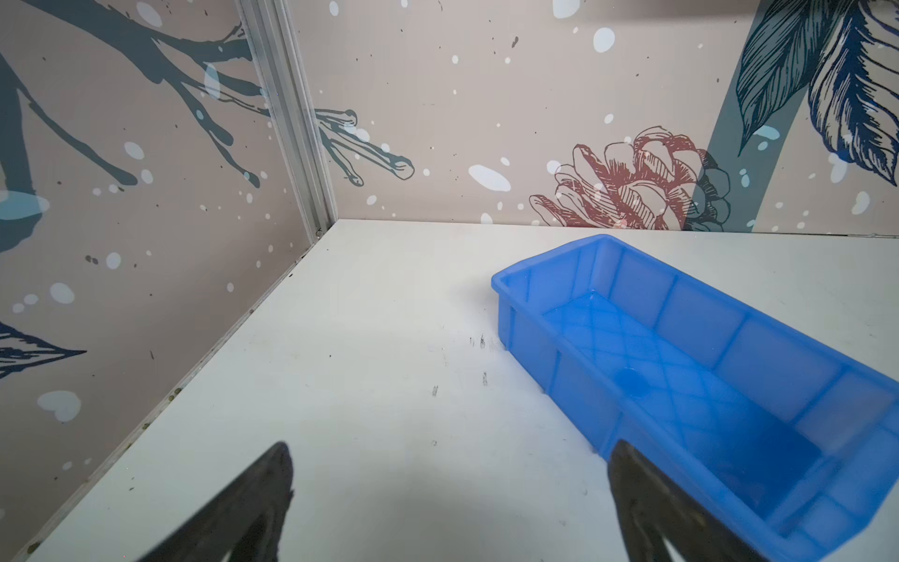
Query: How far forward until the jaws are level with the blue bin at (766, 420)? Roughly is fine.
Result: around 8 cm
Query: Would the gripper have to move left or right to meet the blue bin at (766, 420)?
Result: right
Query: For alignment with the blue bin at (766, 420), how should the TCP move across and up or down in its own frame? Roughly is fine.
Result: right 21 cm, down 8 cm
